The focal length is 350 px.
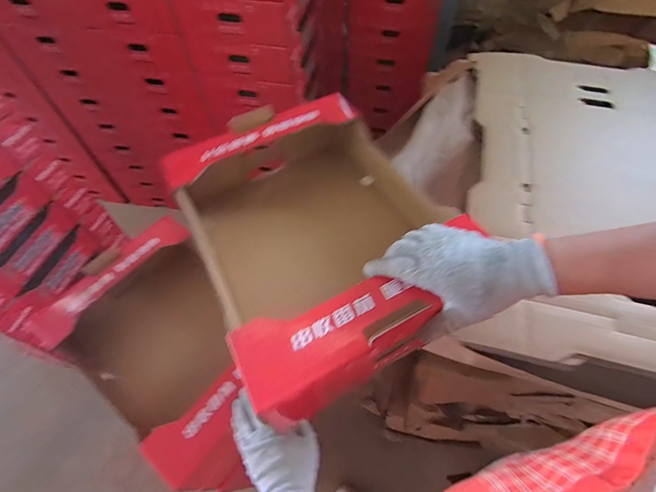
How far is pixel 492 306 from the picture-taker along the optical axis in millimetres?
305

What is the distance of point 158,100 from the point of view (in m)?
1.115

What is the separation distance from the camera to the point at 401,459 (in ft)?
3.476

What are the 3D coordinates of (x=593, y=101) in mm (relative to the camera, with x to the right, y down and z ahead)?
(588, -319, 766)

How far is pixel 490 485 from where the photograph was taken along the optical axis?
234mm

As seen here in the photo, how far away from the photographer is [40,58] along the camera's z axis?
1.047m

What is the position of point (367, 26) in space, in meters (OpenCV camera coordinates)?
(0.136, -0.746, 1.182)

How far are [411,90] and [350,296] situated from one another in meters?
1.250

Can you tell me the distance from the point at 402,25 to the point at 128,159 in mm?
1135

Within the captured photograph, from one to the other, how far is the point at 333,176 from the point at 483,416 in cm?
74.7

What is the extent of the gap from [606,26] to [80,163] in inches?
102.09

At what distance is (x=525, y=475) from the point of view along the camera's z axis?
241mm

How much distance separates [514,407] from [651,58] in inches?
84.38

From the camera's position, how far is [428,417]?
91.9 centimetres

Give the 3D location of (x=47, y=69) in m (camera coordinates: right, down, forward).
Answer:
(-0.864, -0.543, 1.075)

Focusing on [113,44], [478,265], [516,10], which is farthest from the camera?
[516,10]

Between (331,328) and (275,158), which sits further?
(275,158)

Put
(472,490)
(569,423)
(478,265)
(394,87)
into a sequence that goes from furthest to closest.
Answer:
(394,87) → (569,423) → (478,265) → (472,490)

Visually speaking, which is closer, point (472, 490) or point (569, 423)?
point (472, 490)

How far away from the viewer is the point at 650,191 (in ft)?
2.016

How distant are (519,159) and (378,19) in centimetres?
79.0

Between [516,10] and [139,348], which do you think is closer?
[139,348]

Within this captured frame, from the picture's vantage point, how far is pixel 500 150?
673 mm
